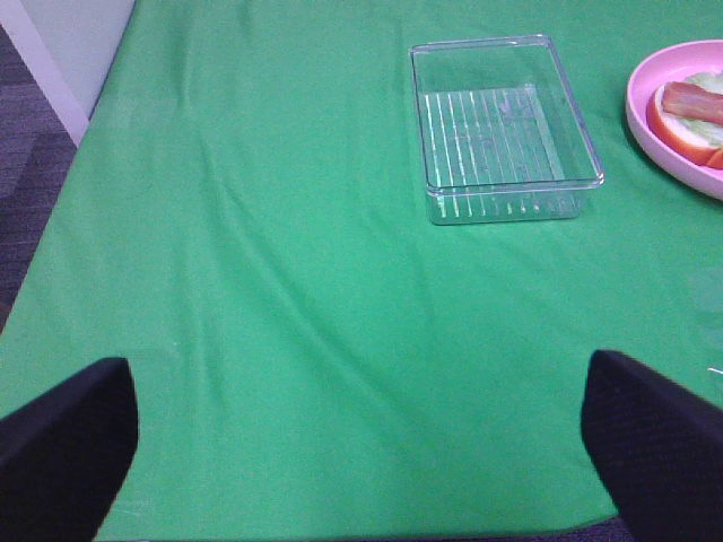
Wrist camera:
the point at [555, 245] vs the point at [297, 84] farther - The point at [297, 84]
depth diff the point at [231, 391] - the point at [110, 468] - 27.2 cm
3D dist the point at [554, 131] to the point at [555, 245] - 13.1 cm
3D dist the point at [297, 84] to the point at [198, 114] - 10.7 cm
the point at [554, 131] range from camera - 51.5 cm
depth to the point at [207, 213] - 48.0 cm
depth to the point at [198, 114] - 56.3 cm
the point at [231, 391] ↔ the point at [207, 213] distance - 16.7 cm
